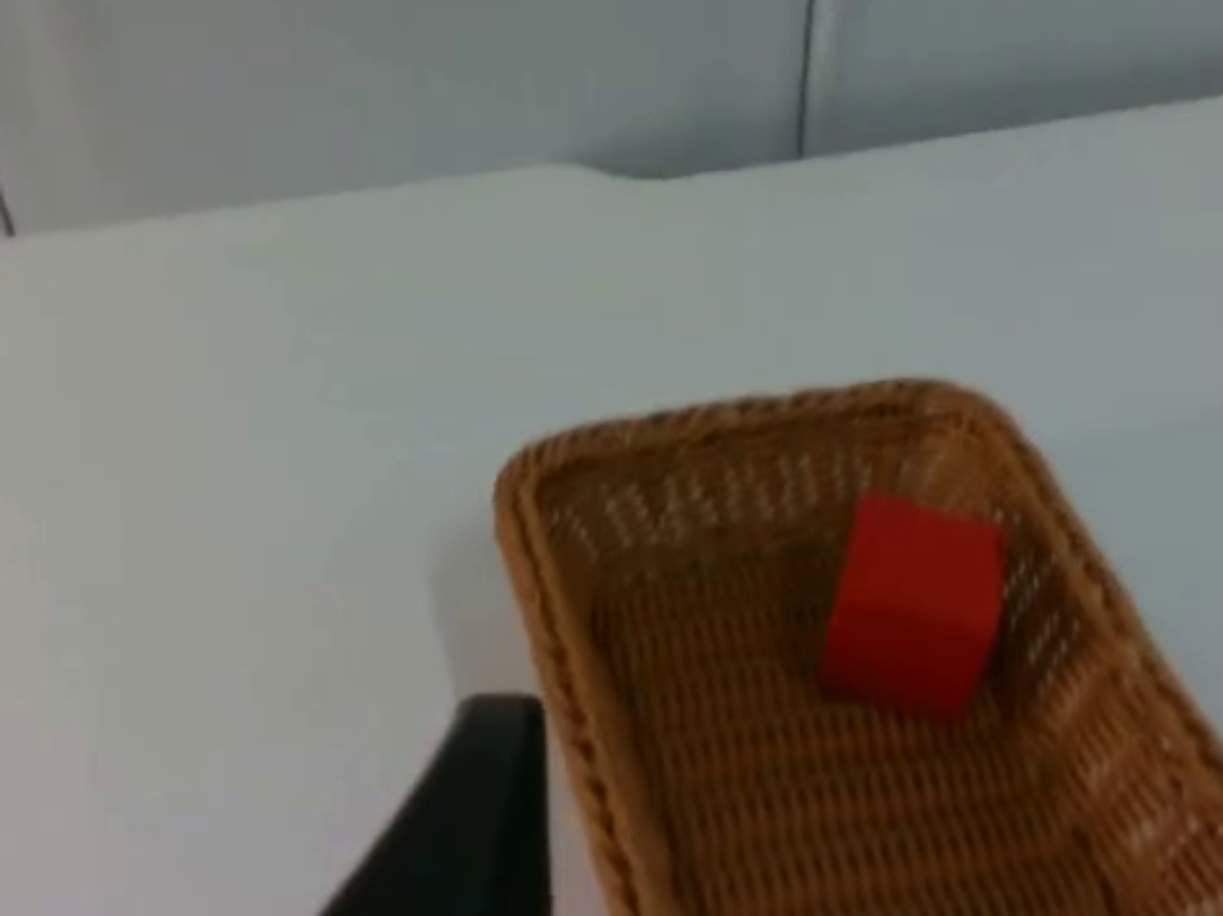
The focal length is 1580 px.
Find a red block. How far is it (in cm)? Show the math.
Location: (921, 588)
Endpoints: (894, 704), (941, 513)
Apparent span = sqrt((941 - 894)^2 + (704 - 513)^2) = 197 px
Physical span: about 6.4 cm
Depth = focal length * physical span / apparent span = 1580 * 6.4 / 197 = 51.3 cm
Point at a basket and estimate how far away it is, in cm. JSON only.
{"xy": [766, 816], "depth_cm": 50.1}
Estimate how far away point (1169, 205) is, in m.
0.78
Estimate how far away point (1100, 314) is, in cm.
71.3
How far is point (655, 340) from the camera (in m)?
0.70
